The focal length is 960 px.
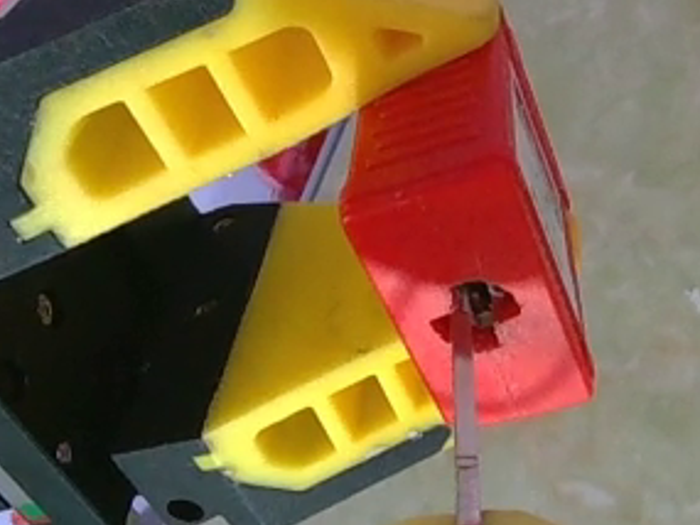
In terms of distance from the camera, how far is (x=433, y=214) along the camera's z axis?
0.343 feet

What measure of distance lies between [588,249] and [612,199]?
24 mm

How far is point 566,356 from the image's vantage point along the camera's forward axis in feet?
0.376

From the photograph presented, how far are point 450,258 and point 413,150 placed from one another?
13mm

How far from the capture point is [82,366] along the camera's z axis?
15.6 cm

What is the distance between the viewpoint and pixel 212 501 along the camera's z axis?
0.506 feet

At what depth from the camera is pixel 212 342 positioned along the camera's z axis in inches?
6.46

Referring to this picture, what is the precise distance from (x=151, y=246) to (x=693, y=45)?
0.289 metres

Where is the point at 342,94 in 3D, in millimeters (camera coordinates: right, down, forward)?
(-1, -22, 122)

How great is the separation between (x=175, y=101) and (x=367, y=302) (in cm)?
4.9

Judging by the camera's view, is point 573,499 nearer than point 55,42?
No

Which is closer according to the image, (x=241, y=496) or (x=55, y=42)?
(x=55, y=42)

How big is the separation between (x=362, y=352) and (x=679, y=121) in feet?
0.933

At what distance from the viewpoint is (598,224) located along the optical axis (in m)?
0.409

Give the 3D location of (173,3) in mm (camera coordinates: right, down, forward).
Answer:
(-20, -30, 111)

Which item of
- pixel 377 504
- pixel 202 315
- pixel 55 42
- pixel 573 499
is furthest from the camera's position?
pixel 377 504

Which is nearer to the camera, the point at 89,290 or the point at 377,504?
the point at 89,290

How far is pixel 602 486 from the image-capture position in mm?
371

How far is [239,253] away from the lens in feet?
0.598

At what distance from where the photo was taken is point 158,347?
0.559ft

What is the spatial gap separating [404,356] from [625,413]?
0.830ft

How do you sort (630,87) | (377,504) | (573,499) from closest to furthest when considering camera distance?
(573,499), (630,87), (377,504)

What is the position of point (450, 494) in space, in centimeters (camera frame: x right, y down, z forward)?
(4.7, 10.5, 44.4)
